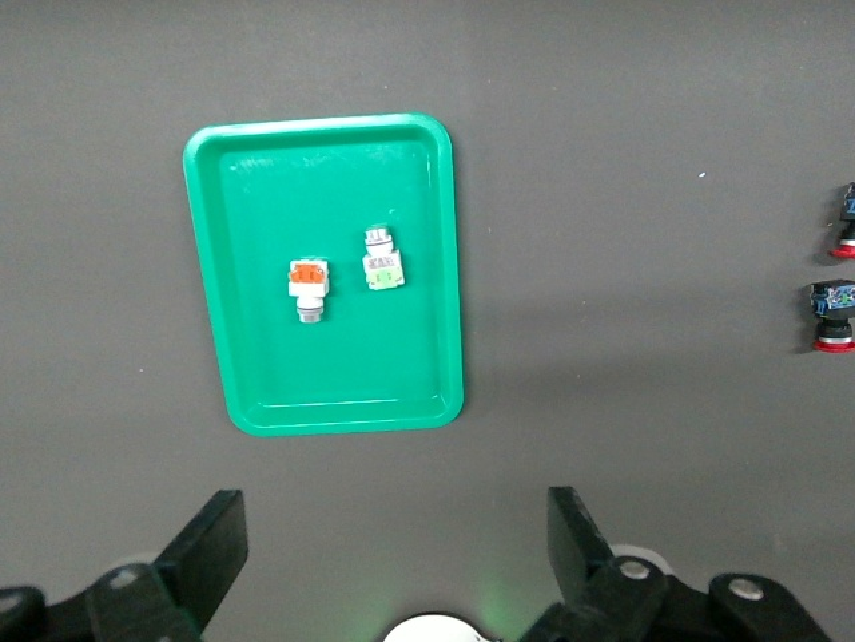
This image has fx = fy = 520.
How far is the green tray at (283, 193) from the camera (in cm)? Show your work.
Real span ≈ 33.1 cm
Opposite edges: (315, 119), (334, 432)
Span in the image = sqrt((334 - 315)^2 + (432 - 119)^2) = 314 px
Distance from the camera = focal length * real span / span in the image = 520 * 33.1 / 314 = 54.8 cm
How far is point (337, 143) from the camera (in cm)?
52.2
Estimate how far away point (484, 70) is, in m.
0.51
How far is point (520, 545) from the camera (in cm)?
65.7
